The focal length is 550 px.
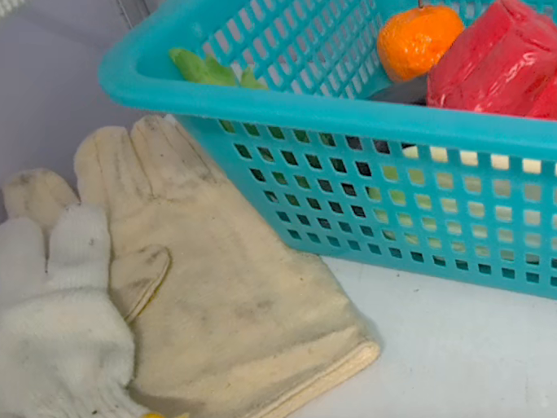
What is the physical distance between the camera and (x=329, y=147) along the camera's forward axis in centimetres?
21.0

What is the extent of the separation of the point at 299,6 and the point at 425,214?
160 mm

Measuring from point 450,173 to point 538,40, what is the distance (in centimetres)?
9.7

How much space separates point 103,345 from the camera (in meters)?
0.269

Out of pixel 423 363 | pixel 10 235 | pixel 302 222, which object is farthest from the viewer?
pixel 10 235

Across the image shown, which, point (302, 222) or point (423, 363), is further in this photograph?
point (302, 222)

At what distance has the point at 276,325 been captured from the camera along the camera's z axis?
0.260 m

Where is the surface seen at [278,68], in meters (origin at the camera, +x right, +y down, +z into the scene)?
(0.004, -0.066, 0.309)

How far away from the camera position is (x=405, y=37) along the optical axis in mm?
347

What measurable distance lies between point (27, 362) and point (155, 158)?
0.141 metres

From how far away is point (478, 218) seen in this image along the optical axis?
19.9 centimetres

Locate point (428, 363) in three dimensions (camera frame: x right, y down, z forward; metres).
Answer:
(0.063, 0.061, 0.223)

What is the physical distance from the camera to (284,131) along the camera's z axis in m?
0.217

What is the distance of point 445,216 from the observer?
8.21 inches

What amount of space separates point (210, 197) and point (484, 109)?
0.536ft

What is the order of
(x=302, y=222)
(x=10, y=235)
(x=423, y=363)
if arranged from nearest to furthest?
(x=423, y=363), (x=302, y=222), (x=10, y=235)

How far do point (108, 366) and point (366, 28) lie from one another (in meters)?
0.244

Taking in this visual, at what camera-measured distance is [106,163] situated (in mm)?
389

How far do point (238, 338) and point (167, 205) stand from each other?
10.8 centimetres

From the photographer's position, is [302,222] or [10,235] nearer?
[302,222]

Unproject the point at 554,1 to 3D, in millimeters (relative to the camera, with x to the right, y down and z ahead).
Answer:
(175, -126, 337)

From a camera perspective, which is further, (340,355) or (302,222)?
(302,222)

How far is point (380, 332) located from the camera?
0.244m
